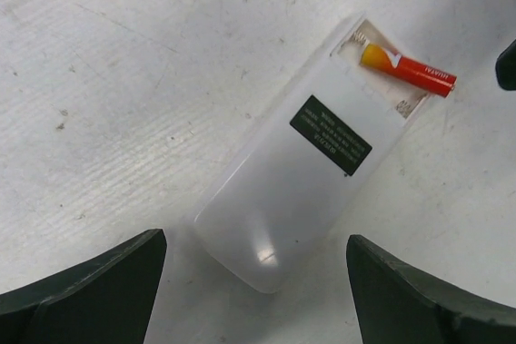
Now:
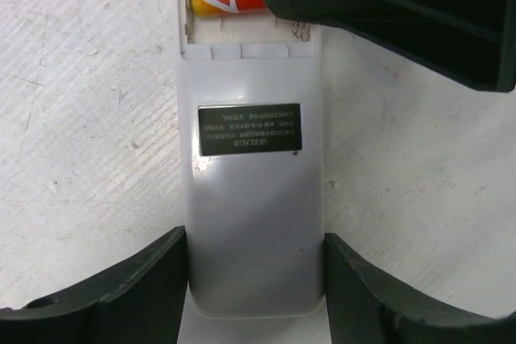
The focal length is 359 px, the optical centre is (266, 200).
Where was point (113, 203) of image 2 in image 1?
[220, 163]
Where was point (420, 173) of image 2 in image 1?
[469, 173]
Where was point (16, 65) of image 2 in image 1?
[160, 33]
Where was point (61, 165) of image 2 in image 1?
[180, 123]
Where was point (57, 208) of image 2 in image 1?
[169, 160]
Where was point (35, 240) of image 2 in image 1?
[142, 187]
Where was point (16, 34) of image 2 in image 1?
[166, 9]
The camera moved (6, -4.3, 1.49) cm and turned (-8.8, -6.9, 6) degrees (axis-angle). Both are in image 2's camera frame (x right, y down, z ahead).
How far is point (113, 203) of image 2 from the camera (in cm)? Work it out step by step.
In image 1: (220, 163)
Lens distortion: small
Corrected for the turn = (220, 163) rotated by (8.8, 6.9, -6) degrees = (256, 109)
Shift in x = 256 − 113 = 143 px
Pixels from centre = 256 − 266 = -10 px
Depth = (focal length × move right − pixels from centre × move ahead) ÷ shift = (359 × 6 − (-10) × 1.49) ÷ 143 = (2154 − (-14.9)) ÷ 143 = 2168.9 ÷ 143 = 15.2 cm
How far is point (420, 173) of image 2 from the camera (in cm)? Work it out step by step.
In image 1: (469, 173)
Lens distortion: small
Corrected for the turn = (469, 173) rotated by (8.8, 6.9, -6) degrees = (530, 86)
Shift in x = 530 − 420 = 110 px
Pixels from centre = 530 − 266 = 264 px
Depth = (focal length × move right − pixels from centre × move ahead) ÷ shift = (359 × 6 − 264 × 1.49) ÷ 110 = (2154 − 393.36) ÷ 110 = 1760.64 ÷ 110 = 16.0 cm
